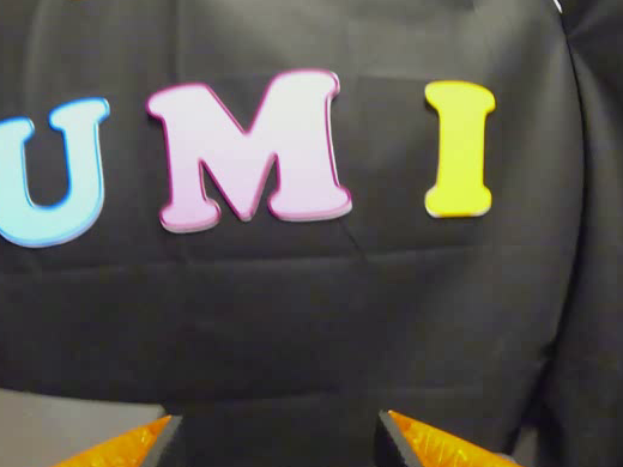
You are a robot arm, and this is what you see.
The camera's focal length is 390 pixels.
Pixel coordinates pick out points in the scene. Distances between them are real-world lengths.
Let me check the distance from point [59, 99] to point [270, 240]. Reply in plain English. roughly 0.531 meters
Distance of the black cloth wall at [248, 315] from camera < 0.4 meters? Nope.
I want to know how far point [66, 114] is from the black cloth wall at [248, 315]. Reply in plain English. ~0.568 meters
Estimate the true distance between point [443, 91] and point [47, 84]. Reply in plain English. I get 0.781 meters.
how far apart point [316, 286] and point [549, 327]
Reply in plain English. About 0.562 meters, straight-line.
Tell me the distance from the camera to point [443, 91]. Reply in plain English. Roughly 0.687 meters.
